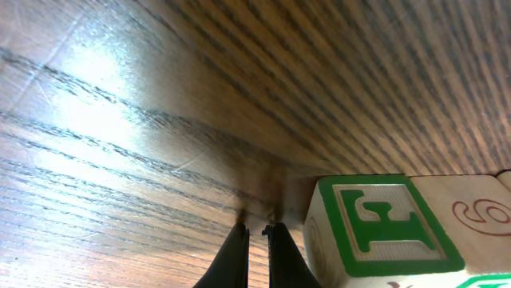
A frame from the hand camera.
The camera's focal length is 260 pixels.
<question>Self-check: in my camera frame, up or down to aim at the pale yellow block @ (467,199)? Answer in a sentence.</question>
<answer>That's a move up.</answer>
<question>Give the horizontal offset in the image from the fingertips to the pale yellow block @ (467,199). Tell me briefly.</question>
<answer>6.7 cm to the right, roughly.</answer>
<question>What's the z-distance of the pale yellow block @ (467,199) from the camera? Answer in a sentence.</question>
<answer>I'd say 8.1 cm.</answer>
